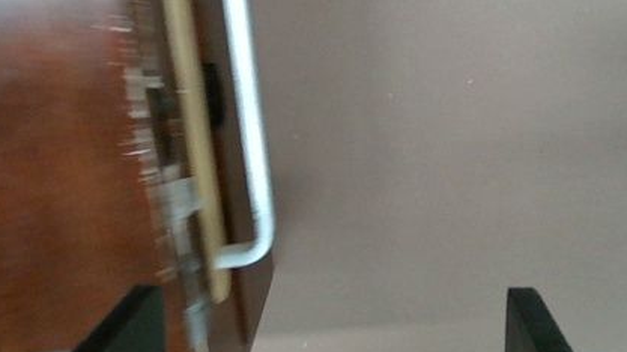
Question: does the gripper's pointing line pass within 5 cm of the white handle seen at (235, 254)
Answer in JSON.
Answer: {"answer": false}

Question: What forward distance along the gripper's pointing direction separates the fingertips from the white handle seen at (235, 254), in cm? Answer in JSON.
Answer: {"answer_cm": 13.9}

